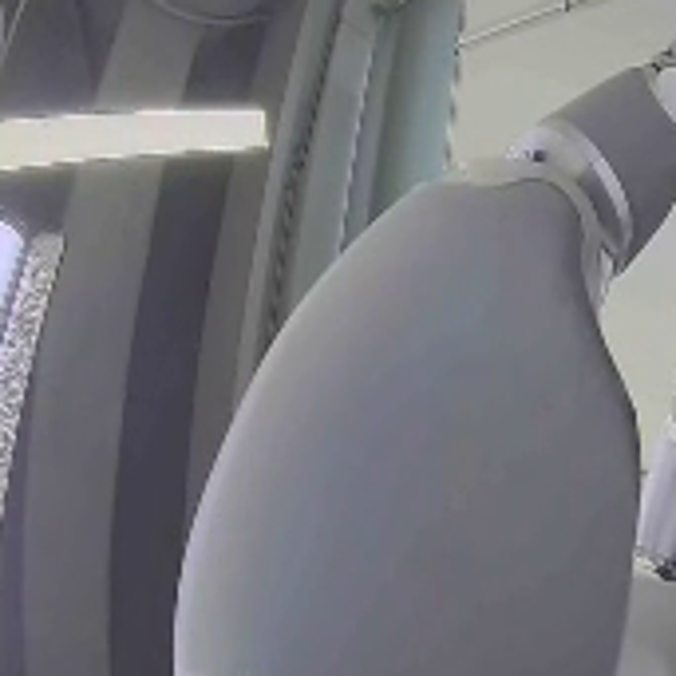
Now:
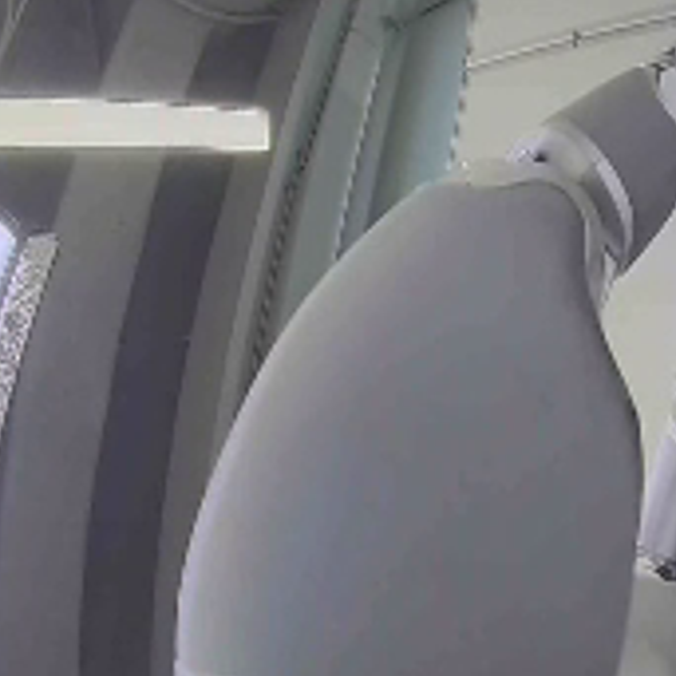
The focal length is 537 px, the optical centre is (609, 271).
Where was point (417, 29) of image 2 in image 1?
[407, 14]
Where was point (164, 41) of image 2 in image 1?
[156, 49]
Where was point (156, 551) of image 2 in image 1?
[179, 557]
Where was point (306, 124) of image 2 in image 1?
[303, 118]
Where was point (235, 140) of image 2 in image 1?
[233, 140]
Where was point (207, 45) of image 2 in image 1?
[199, 49]
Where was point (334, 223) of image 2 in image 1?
[336, 214]
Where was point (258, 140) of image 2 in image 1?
[257, 138]
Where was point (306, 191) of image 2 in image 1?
[307, 185]
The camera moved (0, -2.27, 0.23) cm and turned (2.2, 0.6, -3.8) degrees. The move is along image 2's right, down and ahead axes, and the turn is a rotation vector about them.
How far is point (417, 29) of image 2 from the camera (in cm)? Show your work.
Same point in image 1: (407, 14)
Lens distortion: too large to triangulate
Depth ≈ 208.7 cm
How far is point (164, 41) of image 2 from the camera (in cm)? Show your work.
Same point in image 1: (156, 49)
Lens distortion: too large to triangulate
Depth ≈ 145.7 cm
